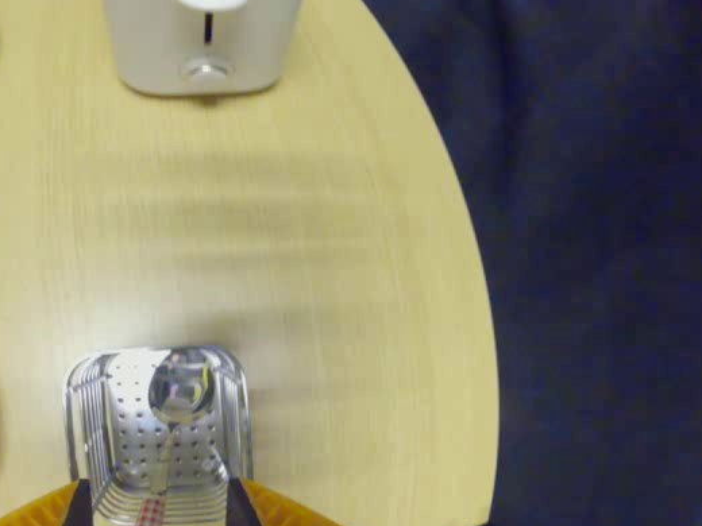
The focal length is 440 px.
**Question:** Depth to pixel (158,453), please. Roughly is fine.
**Answer:** ~21 cm

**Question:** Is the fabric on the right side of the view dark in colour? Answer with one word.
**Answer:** Yes

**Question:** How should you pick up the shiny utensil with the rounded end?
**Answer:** Grip it gently by its handle and lift it straight up so it doesn't catch on the wire sides.

**Question:** Estimate how far from the lens pixel (234,277) is. Roughly is fine.
**Answer:** ~27 cm

**Question:** From where this photo was taken, how far away is the light wooden worktop located at (161,224)? Roughly is fine.
**Answer:** ~26 cm

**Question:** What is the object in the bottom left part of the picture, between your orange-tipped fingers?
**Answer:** A metal wire basket

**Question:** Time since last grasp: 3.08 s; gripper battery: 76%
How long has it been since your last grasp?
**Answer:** It has been 3.08 seconds since my last grasp.

**Question:** Give me the range from the camera to pixel (103,31). Roughly is fine.
**Answer:** ~28 cm

